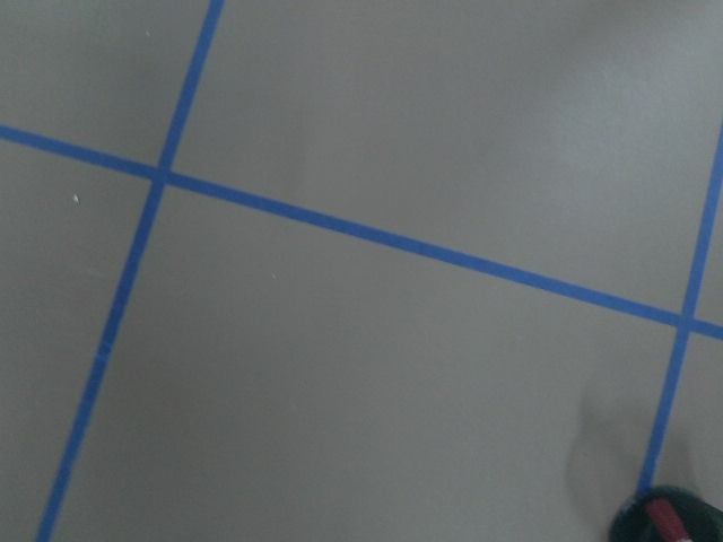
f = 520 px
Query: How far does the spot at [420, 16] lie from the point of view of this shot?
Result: 395 mm
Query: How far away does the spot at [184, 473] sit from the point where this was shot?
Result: 373 mm
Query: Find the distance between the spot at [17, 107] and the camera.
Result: 381 mm
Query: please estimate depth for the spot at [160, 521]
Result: 371 mm
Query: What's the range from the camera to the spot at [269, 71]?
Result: 389 mm
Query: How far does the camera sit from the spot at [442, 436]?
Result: 381 mm
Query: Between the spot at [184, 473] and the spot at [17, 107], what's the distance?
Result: 292 mm
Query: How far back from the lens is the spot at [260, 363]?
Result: 379 mm
